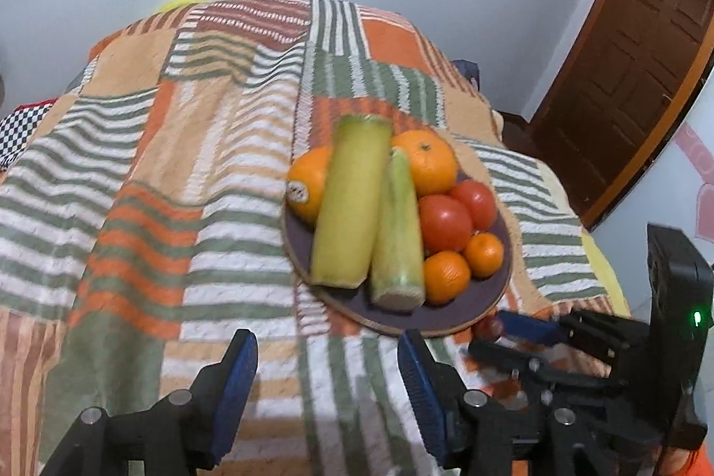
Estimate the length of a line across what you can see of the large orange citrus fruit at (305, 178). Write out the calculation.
Physical size ≈ 5.0 cm
Edges: (298, 216), (312, 149)
Size in pixels = √((312 − 298)² + (216 − 149)²) = 68 px
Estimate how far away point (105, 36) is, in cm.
74.6
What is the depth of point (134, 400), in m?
0.138
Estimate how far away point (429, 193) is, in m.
0.245
